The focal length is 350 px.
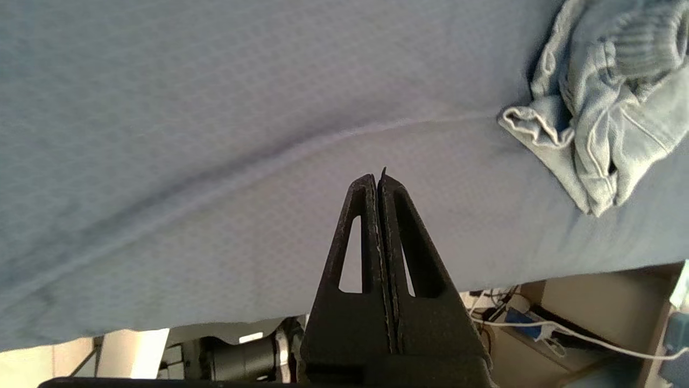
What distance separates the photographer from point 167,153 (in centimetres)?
18.6

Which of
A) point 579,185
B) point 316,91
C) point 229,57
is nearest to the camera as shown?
point 229,57

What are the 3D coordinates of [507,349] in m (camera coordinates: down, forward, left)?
(0.603, 1.408, -0.646)

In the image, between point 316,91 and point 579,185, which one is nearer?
point 316,91

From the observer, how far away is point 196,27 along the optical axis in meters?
0.179

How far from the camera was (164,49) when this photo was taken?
0.174m

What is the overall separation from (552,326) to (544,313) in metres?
0.057

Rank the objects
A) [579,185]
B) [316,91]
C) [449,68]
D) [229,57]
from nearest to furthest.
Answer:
[229,57]
[316,91]
[449,68]
[579,185]

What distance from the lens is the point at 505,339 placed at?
1410 mm

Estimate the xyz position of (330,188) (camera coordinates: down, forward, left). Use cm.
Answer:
(-0.8, 24.8, 1.1)

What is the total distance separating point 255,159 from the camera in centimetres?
21.1

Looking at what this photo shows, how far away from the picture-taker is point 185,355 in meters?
0.634

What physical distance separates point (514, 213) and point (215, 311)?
11.97 inches

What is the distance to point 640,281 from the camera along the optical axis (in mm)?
1081

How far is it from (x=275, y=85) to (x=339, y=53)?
49 mm

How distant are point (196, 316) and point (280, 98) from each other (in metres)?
0.161

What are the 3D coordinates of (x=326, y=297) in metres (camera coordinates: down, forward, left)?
(0.023, 0.082, 0.005)

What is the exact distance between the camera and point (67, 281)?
184 millimetres

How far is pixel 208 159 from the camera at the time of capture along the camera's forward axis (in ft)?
0.647

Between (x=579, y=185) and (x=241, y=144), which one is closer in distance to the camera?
(x=241, y=144)

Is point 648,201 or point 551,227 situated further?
point 648,201

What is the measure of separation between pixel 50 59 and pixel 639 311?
57.44 inches

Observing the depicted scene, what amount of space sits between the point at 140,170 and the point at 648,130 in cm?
44.9
